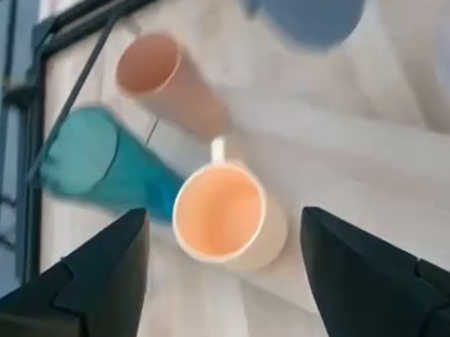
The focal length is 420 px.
Input: Looking at the image, are the gripper's fingertips to the left or to the right of the blue cup at (316, 5)?
Output: Left
Input: Moving the orange mug at (166, 100) so it sits at the blue cup at (316, 5): farther from the camera, or closer to the camera?
Output: Closer
Input: To end up at the cream handled ceramic mug at (230, 217), does the blue cup at (316, 5) have to move farther from the camera or closer to it?
Output: Farther
Input: What horizontal direction, left or right, takes the blue cup at (316, 5) to the orange mug at (166, 100) in this picture?
Output: Left
